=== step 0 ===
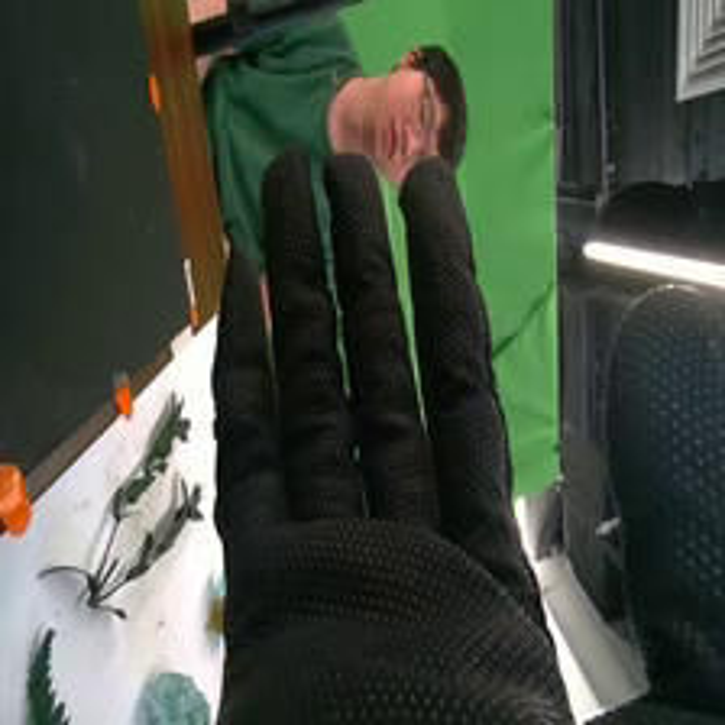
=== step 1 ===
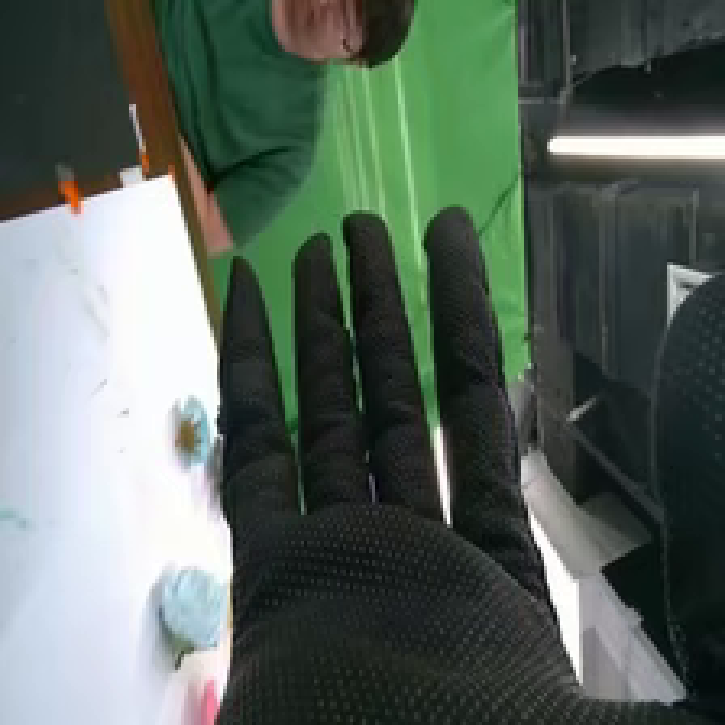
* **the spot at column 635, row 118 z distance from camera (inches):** 69.1
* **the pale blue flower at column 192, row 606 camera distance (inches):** 10.0
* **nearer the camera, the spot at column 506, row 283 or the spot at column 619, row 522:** spot at column 506, row 283
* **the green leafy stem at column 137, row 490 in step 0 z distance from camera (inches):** 8.9
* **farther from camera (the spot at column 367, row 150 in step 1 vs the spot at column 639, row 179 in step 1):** spot at column 639, row 179 in step 1
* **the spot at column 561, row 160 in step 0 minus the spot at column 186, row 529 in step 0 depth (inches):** 79.5
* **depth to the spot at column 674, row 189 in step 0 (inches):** 66.7
